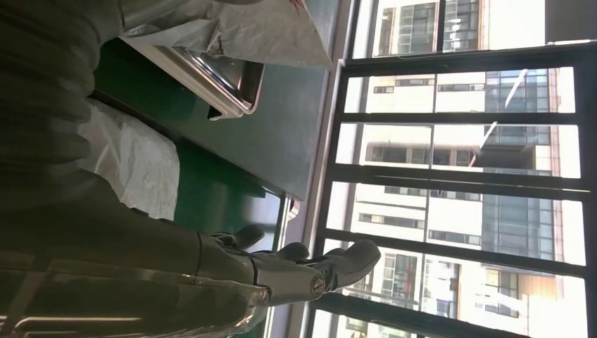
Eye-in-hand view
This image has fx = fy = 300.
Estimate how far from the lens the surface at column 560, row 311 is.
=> Estimated at 204.2 cm.
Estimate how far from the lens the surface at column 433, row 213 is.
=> Estimated at 257.8 cm.
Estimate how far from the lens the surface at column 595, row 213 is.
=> Estimated at 209.8 cm.
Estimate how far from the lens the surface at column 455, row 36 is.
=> Estimated at 287.4 cm.
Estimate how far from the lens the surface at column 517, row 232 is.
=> Estimated at 229.0 cm.
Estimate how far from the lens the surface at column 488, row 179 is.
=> Estimated at 247.0 cm.
